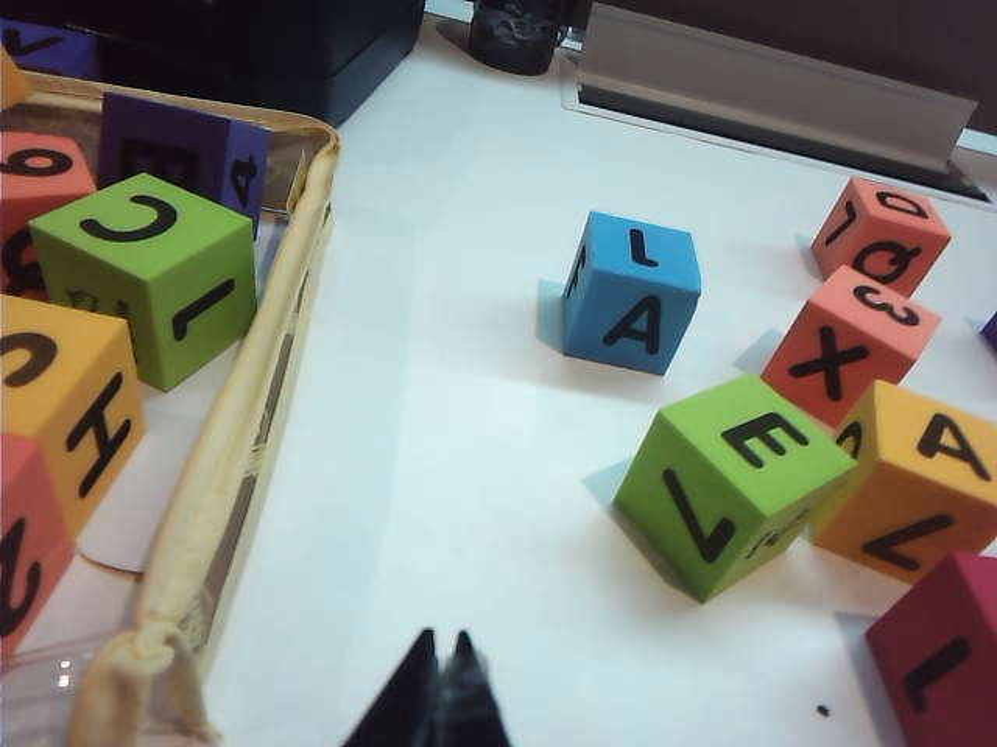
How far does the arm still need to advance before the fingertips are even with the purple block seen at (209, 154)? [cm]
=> 22.6 centimetres in the pointing direction.
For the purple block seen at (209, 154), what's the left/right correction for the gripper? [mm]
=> Just about 114 millimetres left.
